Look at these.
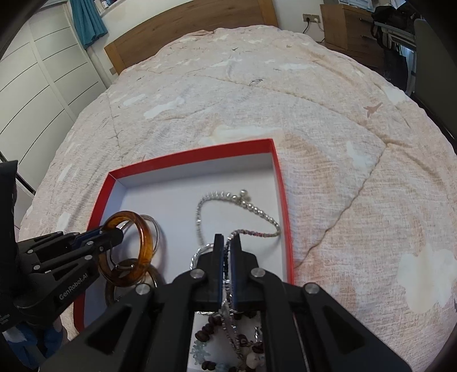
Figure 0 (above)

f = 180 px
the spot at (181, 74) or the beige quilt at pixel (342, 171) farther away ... spot at (181, 74)
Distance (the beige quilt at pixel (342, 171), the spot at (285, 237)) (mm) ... 97
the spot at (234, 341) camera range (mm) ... 98
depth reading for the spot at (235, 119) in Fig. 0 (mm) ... 246
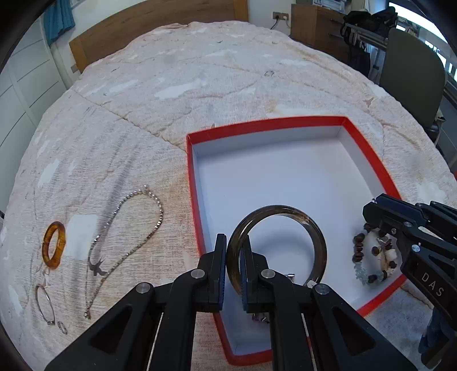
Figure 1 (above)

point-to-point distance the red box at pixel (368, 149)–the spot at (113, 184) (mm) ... 325
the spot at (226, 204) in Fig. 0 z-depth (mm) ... 167
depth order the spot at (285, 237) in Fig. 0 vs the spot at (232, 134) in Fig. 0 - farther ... spot at (232, 134) in Fig. 0
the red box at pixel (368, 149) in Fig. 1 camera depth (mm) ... 161
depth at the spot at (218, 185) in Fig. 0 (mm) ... 179
